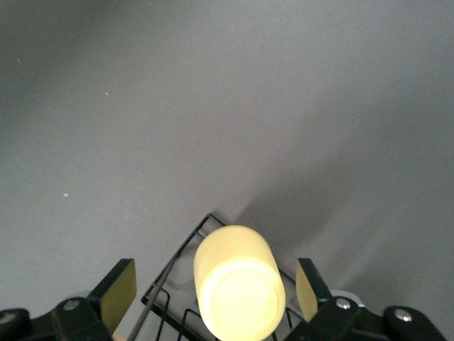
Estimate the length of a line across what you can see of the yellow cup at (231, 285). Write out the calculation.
Real size: about 5.7 cm
Edge pixels: (197, 291), (280, 277)
Apparent size = sqrt((280 - 197)^2 + (291 - 277)^2) = 84 px
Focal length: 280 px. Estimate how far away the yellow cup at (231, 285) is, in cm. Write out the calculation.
Depth = focal length * real size / apparent size = 280 * 5.7 / 84 = 19.0 cm
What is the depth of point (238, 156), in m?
0.33
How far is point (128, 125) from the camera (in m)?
0.33
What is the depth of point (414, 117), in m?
0.33
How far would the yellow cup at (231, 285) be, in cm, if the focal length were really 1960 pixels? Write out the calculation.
Depth = focal length * real size / apparent size = 1960 * 5.7 / 84 = 133.0 cm
